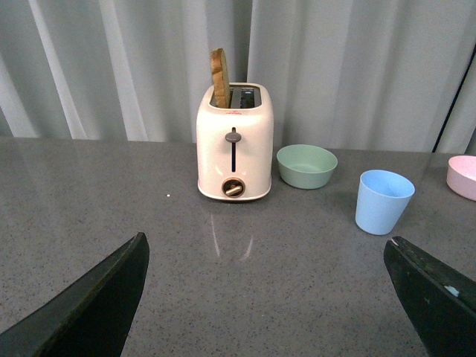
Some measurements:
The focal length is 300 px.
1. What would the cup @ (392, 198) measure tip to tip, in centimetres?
I'd put the cup @ (392, 198) at 10.3 cm.
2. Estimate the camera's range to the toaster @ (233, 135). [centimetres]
About 44.2 cm from the camera.
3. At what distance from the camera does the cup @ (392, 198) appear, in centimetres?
42.0 cm.
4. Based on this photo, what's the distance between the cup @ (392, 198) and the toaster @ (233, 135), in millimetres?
My estimate is 245 mm.
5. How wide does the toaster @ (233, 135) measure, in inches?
Probably around 4.8 in.
